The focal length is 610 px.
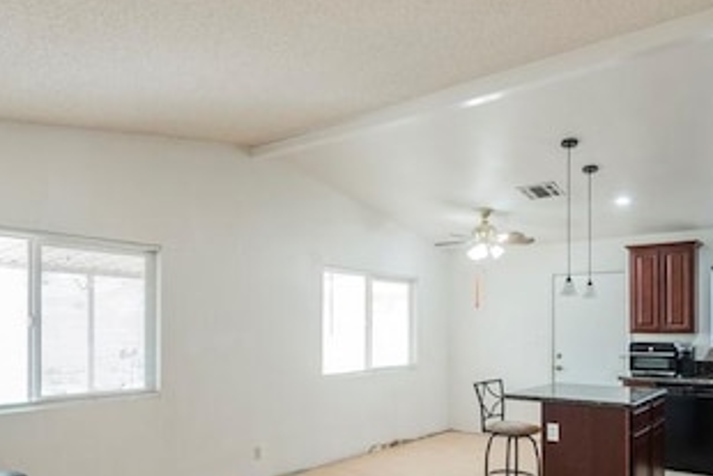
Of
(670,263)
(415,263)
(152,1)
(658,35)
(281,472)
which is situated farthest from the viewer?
(415,263)

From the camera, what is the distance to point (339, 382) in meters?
6.14

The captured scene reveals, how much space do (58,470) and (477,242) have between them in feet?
11.7

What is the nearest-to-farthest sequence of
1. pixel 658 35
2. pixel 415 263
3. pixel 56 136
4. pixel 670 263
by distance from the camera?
pixel 658 35 → pixel 56 136 → pixel 670 263 → pixel 415 263

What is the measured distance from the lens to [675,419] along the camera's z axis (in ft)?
18.7

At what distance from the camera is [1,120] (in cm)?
385

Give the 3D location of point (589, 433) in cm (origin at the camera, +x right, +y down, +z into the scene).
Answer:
(163, 138, 413)

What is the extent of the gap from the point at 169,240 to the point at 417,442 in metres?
4.02

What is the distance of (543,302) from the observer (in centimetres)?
750

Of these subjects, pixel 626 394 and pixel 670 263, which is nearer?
pixel 626 394

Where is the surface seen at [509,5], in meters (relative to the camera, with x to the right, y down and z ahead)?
(0.67, -1.00, 2.88)

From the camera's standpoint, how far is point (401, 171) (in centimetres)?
556

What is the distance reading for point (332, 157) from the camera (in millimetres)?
5423

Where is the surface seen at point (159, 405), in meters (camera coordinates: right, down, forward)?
(-1.52, 1.30, 4.47)

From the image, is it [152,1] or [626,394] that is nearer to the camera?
[152,1]

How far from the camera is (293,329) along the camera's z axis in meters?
5.66

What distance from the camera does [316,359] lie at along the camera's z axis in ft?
19.3

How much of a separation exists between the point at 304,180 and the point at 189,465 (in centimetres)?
285

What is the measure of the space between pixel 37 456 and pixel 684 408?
5555 mm

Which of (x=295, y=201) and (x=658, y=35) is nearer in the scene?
(x=658, y=35)

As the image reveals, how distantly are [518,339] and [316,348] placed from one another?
9.83 ft

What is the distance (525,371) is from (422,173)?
338cm

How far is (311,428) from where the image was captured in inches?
226
